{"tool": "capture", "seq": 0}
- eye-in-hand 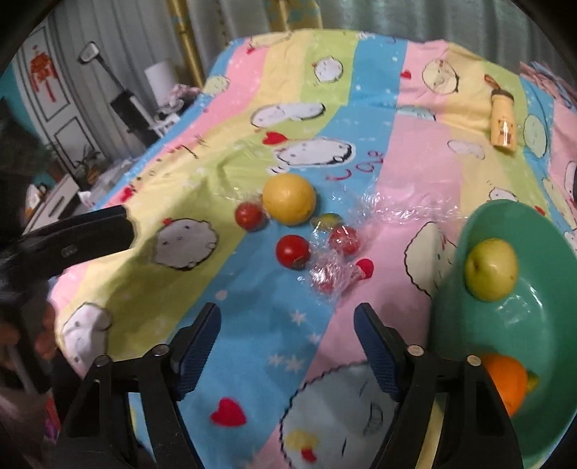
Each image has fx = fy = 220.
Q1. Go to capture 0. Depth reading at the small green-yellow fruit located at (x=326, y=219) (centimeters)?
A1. 22.1

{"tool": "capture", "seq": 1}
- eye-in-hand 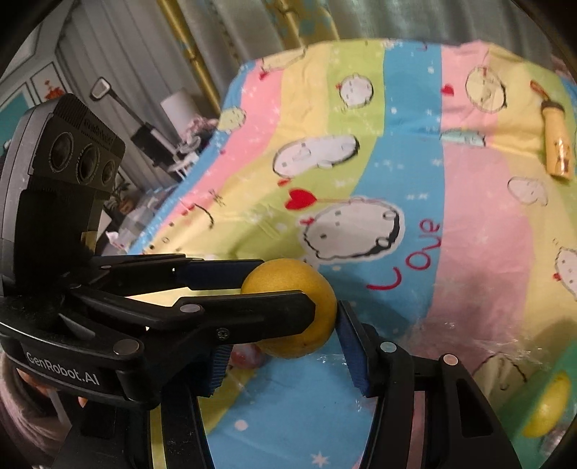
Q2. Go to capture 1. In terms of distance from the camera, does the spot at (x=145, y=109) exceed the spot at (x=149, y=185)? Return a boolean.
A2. False

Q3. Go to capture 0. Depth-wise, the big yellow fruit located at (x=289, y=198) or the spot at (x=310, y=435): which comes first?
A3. spot at (x=310, y=435)

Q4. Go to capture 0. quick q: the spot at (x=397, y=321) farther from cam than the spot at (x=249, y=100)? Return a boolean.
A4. False

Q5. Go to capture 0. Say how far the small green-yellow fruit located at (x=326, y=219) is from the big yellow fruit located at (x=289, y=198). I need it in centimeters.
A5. 4.4

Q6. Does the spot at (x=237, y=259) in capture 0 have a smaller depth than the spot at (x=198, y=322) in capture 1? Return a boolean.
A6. False

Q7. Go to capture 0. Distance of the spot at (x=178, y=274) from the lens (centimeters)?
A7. 22.1

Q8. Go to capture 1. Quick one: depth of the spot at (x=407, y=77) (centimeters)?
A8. 28.4

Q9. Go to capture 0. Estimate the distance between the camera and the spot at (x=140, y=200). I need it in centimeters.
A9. 30.3

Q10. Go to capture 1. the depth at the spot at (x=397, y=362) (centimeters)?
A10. 6.3

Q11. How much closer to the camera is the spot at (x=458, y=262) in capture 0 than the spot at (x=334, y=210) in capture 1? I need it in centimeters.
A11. 15.8

